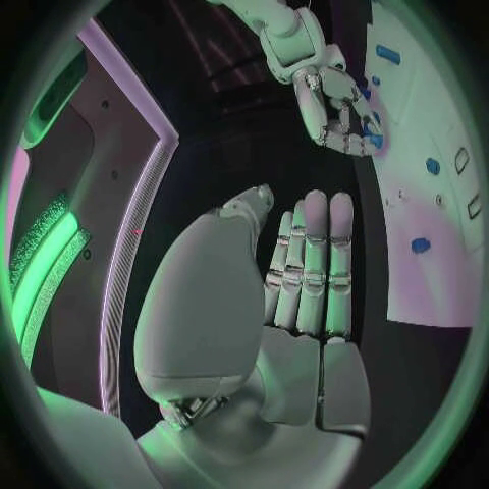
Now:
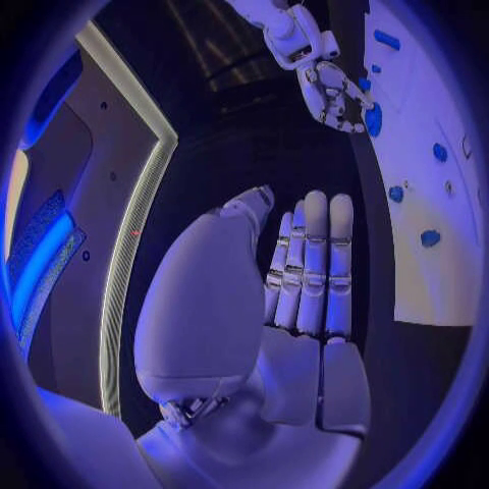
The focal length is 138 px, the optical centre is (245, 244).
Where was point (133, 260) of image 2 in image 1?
[134, 260]
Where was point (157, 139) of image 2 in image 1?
[158, 138]
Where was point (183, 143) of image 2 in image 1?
[184, 142]
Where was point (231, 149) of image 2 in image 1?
[232, 149]
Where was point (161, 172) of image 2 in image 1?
[162, 171]
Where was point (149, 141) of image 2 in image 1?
[150, 140]
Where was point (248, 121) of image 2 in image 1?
[248, 122]
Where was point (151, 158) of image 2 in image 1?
[152, 157]
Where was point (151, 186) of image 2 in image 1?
[151, 186]
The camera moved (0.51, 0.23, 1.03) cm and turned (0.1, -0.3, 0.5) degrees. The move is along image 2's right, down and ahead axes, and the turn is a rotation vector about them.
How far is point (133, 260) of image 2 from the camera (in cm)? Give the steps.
In image 1: (134, 260)
Lens distortion: too large to triangulate
Depth by eye ≈ 90.6 cm
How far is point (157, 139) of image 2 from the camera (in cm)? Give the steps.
In image 1: (158, 138)
Lens distortion: too large to triangulate
Depth by eye ≈ 112.8 cm
